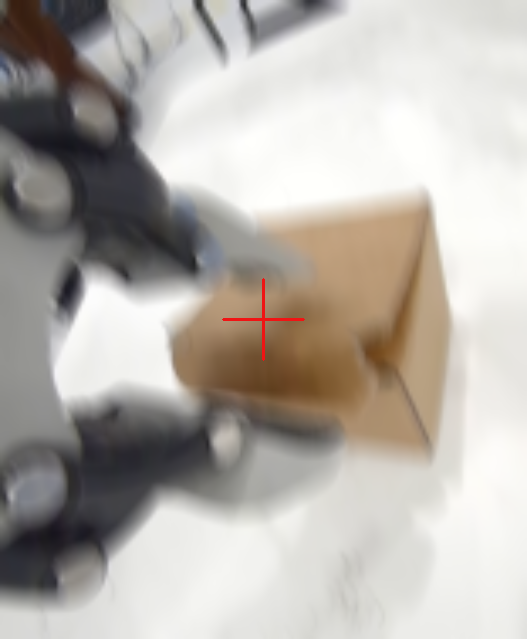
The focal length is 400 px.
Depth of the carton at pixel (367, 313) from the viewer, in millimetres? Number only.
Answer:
113
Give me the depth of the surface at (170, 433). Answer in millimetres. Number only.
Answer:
78
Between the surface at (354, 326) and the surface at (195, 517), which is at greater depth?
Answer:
surface at (195, 517)
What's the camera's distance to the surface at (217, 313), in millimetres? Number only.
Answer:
149
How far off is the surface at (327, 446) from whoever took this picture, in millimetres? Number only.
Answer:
103
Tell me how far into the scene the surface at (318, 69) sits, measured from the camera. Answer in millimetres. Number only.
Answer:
411
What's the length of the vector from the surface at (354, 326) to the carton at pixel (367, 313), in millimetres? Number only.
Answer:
6
